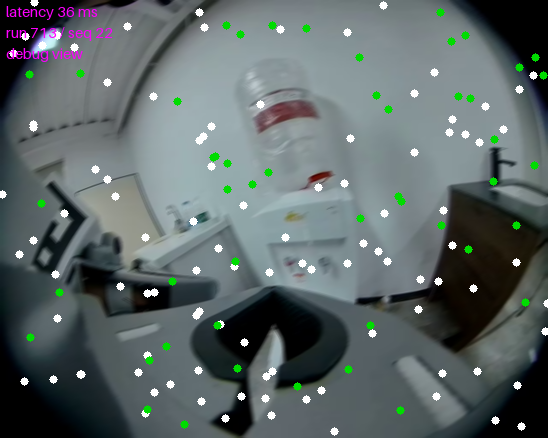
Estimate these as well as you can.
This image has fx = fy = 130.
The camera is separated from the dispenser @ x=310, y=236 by 33.4 centimeters.
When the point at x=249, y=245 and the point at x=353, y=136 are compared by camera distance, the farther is the point at x=249, y=245.
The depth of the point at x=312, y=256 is 39.0 centimeters.
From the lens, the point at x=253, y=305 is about 7.7 centimeters away.
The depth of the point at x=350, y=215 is 27.3 centimeters.
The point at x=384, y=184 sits 42.4 centimeters from the camera.
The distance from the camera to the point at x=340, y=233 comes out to 29.8 centimeters.
